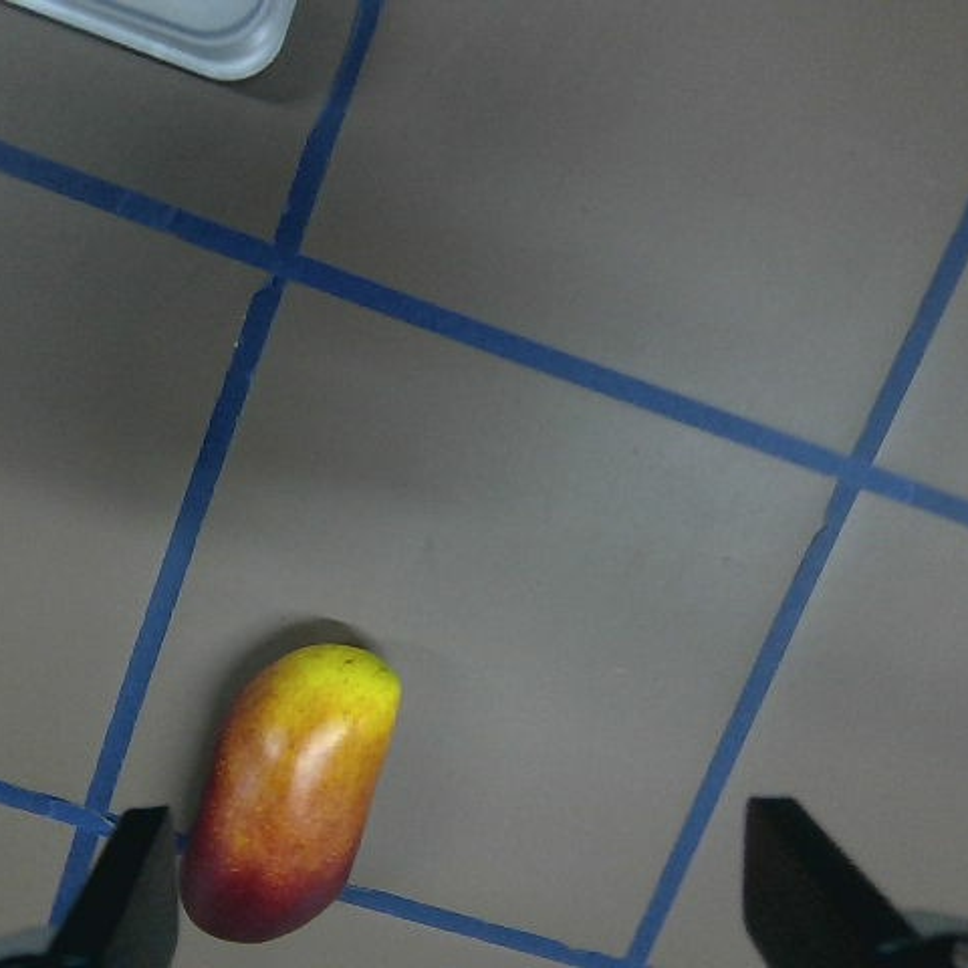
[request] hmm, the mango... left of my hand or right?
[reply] left
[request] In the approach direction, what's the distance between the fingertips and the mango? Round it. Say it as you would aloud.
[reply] sixteen centimetres
